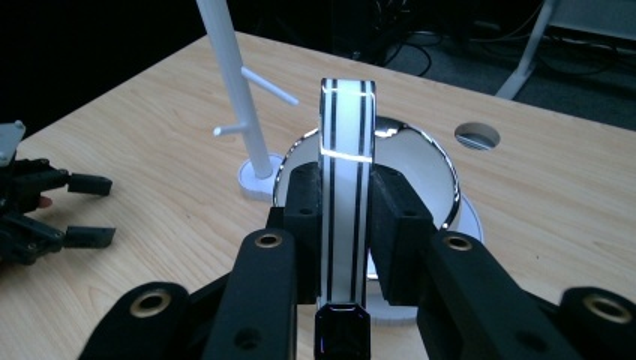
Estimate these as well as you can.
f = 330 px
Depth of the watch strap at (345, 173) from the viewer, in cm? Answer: Around 9.2 centimeters.
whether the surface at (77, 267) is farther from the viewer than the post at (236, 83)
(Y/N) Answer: Y.
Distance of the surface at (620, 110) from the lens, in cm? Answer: Around 132.5 centimeters.
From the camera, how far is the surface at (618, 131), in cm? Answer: Around 36.2 centimeters.
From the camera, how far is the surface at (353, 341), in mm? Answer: Around 94 millimeters.
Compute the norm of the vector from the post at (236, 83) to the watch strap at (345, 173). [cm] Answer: Around 21.0 centimeters.
